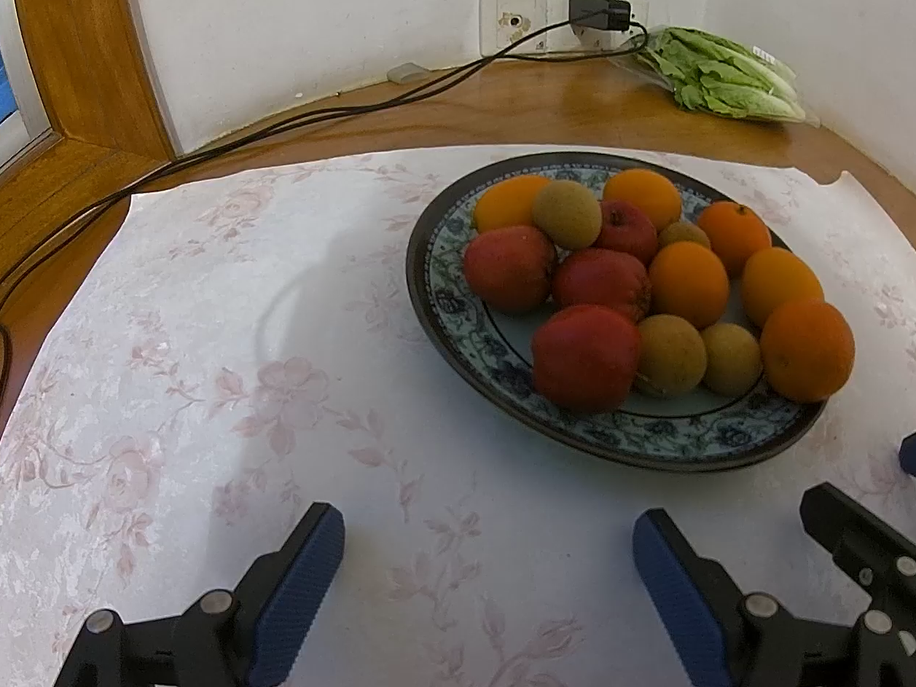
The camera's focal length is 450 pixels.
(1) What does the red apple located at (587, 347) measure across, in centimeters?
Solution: About 3 cm, judging by the image.
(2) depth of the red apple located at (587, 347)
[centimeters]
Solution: About 12 cm.
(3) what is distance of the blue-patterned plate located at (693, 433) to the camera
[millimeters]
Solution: Close to 130 mm.
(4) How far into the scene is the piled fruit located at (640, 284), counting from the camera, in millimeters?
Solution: Close to 134 mm.
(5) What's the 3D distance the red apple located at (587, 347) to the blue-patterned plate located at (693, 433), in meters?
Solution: They're about 0.05 m apart.
